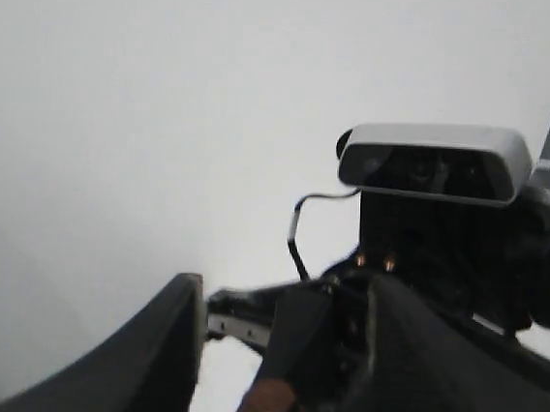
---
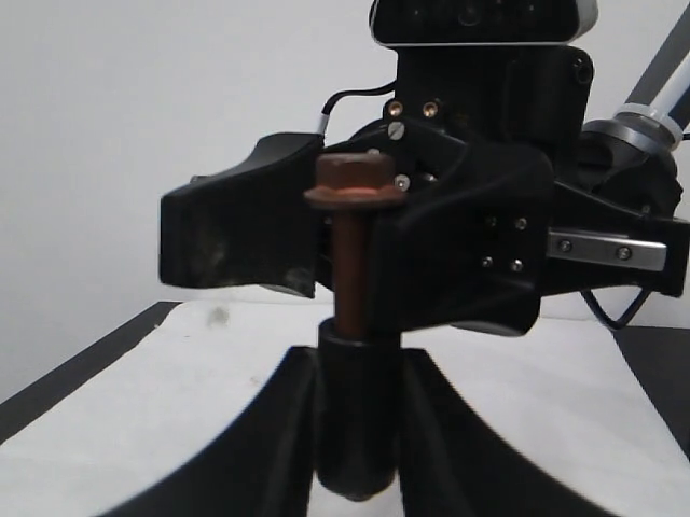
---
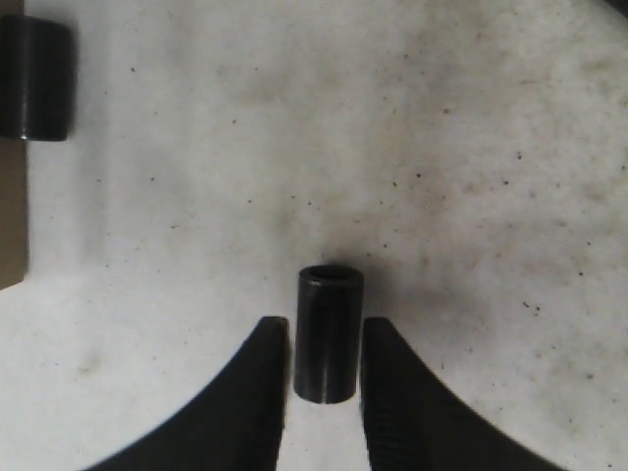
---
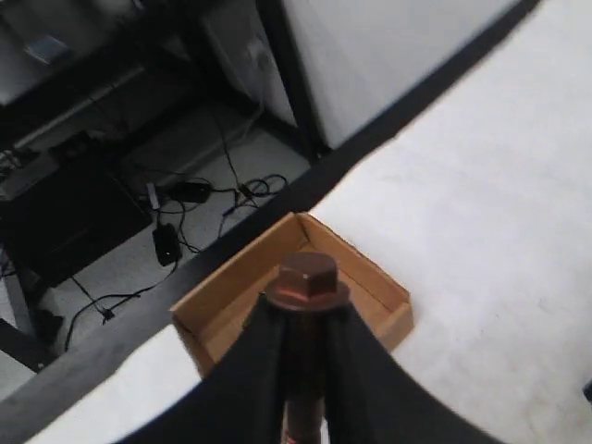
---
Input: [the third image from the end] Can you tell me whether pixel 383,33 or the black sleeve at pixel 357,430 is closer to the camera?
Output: The black sleeve at pixel 357,430, I think.
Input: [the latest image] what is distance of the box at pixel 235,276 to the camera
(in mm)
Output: Somewhere near 447 mm.
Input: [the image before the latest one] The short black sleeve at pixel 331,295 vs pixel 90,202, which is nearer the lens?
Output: Going with the short black sleeve at pixel 331,295.
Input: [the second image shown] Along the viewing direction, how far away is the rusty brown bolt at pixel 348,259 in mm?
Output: It's roughly 98 mm from the lens.
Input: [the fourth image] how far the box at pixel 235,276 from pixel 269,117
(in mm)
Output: Roughly 1538 mm in a straight line.
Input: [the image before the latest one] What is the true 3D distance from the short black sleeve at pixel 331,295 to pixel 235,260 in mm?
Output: Around 36 mm, point to point.
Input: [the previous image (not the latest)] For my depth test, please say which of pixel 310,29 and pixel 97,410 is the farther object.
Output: Pixel 97,410 sits farther back.
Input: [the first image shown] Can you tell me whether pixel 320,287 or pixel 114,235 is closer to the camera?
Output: Should be pixel 320,287.
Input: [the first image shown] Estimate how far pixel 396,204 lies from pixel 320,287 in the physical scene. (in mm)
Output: About 47 mm, straight-line.
